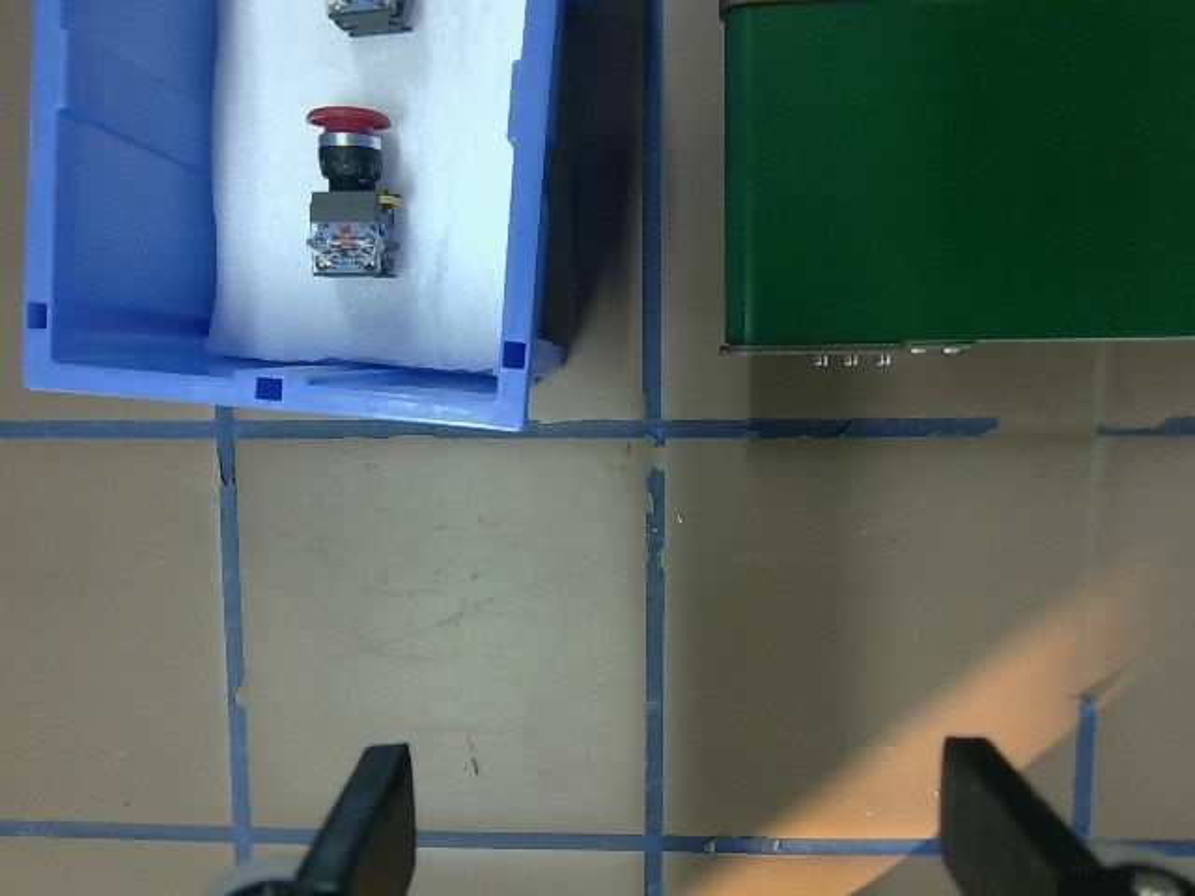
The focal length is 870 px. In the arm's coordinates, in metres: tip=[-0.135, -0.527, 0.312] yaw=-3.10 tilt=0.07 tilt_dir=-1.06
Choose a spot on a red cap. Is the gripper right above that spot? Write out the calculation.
Red cap: at (338, 120)
Where the gripper would land: (648, 524)
Offset right in the image ≈ -0.141 m
Offset up in the image ≈ 0.203 m
Image right, in the arm's axes = (cos(yaw), sin(yaw)) = (cos(-3.10), sin(-3.10)) = (-0.999, -0.042)
Image up, in the arm's axes = (-sin(yaw), cos(yaw)) = (0.042, -0.999)
Move = offset right × image right + offset up × image up = -0.141 × (-0.999, -0.042) + 0.203 × (0.042, -0.999) = (0.149, -0.197) m
Goal = tip + move = (-0.135, -0.527) + (0.149, -0.197) = (0.014, -0.724) m
Distance to move = √(0.149² + (-0.197)²) = 0.247 m
Lined up (within 0.02 m)? 0.247 ≥ 0.02, so no
